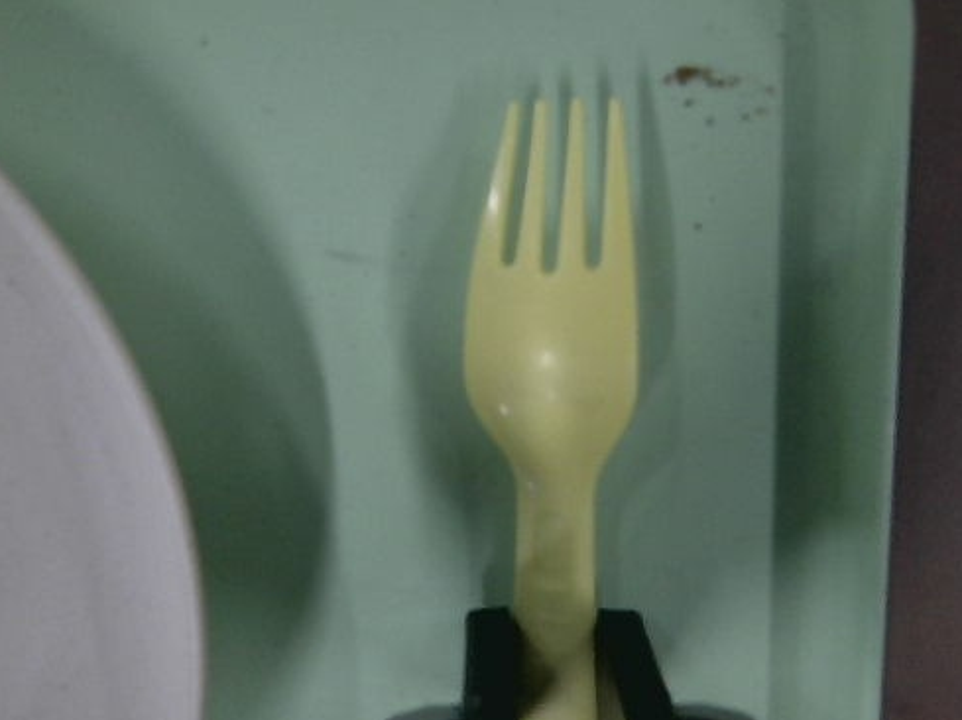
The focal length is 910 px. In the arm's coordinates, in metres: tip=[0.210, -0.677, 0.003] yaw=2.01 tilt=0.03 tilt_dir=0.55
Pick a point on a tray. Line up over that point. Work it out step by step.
Tray: pixel (242, 79)
Going straight down, the gripper lands at: (555, 675)
Error right in the image ≈ -0.048 m
Error up in the image ≈ 0.102 m
Image right, in the arm's axes = (cos(yaw), sin(yaw)) = (cos(2.01), sin(2.01)) = (-0.425, 0.905)
Image up, in the arm's axes = (-sin(yaw), cos(yaw)) = (-0.905, -0.425)
Move = error right * image right + error up * image up = -0.048 * (-0.425, 0.905) + 0.102 * (-0.905, -0.425) = (-0.072, -0.087) m
New position = tip + move = (0.210, -0.677) + (-0.072, -0.087) = (0.138, -0.764) m
Distance to move = sqrt((-0.072)^2 + (-0.087)^2) = 0.113 m
Lined up before moving (within 0.02 m)? 0.113 >= 0.02, so no
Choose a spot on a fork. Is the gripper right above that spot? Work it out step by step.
Fork: pixel (549, 329)
Going straight down, the gripper lands at: (555, 675)
Error right in the image ≈ -0.002 m
Error up in the image ≈ 0.063 m
Image right, in the arm's axes = (cos(yaw), sin(yaw)) = (cos(2.01), sin(2.01)) = (-0.425, 0.905)
Image up, in the arm's axes = (-sin(yaw), cos(yaw)) = (-0.905, -0.425)
Move = error right * image right + error up * image up = -0.002 * (-0.425, 0.905) + 0.063 * (-0.905, -0.425) = (-0.056, -0.029) m
New position = tip + move = (0.210, -0.677) + (-0.056, -0.029) = (0.154, -0.706) m
Distance to move = sqrt((-0.056)^2 + (-0.029)^2) = 0.063 m
Lined up (within 0.02 m)? 0.063 >= 0.02, so no
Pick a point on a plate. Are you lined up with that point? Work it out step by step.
Plate: pixel (30, 646)
Going straight down, the gripper lands at: (555, 675)
Error right in the image ≈ -0.089 m
Error up in the image ≈ 0.010 m
Image right, in the arm's axes = (cos(yaw), sin(yaw)) = (cos(2.01), sin(2.01)) = (-0.425, 0.905)
Image up, in the arm's axes = (-sin(yaw), cos(yaw)) = (-0.905, -0.425)
Move = error right * image right + error up * image up = -0.089 * (-0.425, 0.905) + 0.010 * (-0.905, -0.425) = (0.029, -0.085) m
New position = tip + move = (0.210, -0.677) + (0.029, -0.085) = (0.239, -0.762) m
Distance to move = sqrt(0.029^2 + (-0.085)^2) = 0.090 m
Lined up (within 0.02 m)? 0.090 >= 0.02, so no
